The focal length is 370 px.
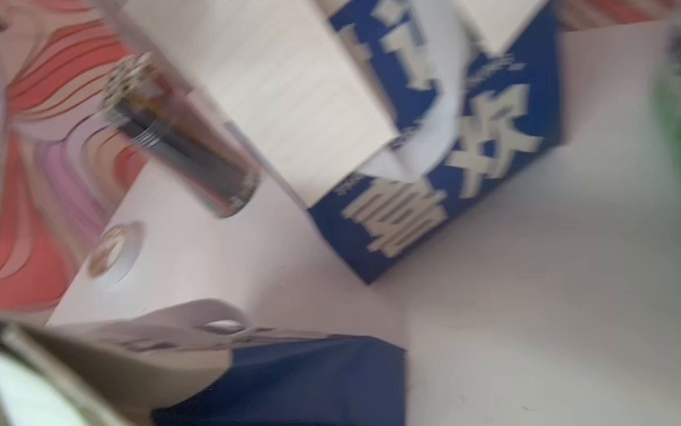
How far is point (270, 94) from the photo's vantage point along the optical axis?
217 millimetres

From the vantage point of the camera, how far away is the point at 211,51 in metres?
0.199

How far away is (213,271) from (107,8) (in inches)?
20.12

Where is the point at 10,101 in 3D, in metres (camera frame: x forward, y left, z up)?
(0.580, 0.531, 0.165)

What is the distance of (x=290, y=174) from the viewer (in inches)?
9.56

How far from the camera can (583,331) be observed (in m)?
0.257

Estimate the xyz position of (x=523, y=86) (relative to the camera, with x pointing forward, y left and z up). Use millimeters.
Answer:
(281, -127, 81)

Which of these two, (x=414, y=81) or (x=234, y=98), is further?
(x=414, y=81)

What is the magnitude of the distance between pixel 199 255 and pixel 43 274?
1.226 feet

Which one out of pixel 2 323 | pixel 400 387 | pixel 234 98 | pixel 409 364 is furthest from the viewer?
pixel 409 364

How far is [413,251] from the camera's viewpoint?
1.131 feet

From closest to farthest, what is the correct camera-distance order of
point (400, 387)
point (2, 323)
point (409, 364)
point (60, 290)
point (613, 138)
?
point (2, 323) → point (400, 387) → point (409, 364) → point (613, 138) → point (60, 290)

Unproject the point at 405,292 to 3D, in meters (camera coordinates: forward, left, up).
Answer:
(0.328, -0.056, -0.066)

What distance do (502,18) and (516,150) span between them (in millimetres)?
119

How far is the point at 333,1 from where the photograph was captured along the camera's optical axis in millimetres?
217

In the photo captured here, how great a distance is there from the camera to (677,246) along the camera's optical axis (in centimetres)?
26.0

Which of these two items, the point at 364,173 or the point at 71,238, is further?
the point at 71,238

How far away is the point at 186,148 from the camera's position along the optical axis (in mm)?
422

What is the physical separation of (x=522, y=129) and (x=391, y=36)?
0.444ft

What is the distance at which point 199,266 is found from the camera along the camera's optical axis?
478 millimetres

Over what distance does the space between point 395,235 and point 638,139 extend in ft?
0.644

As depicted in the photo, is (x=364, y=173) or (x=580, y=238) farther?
(x=580, y=238)

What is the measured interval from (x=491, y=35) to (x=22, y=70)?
0.715 m
